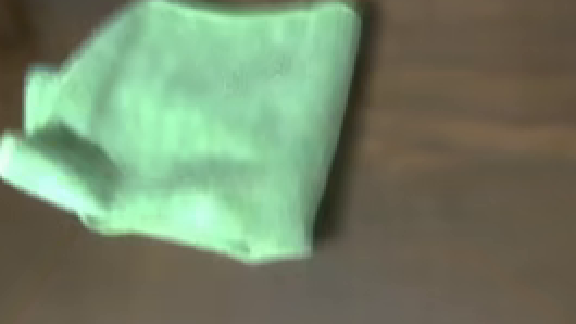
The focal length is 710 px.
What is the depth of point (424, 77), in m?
0.347
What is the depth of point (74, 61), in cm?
36.1
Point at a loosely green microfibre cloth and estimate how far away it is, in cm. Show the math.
Pixel: (172, 144)
Endpoints: (27, 76), (336, 138)
Span in pixels = √((336 − 27)² + (138 − 76)²) = 315 px
True span ≈ 16.3 cm
Distance = focal length × true span / span in pixels = 710 × 16.3 / 315 = 36.7 cm
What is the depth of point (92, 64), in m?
0.359
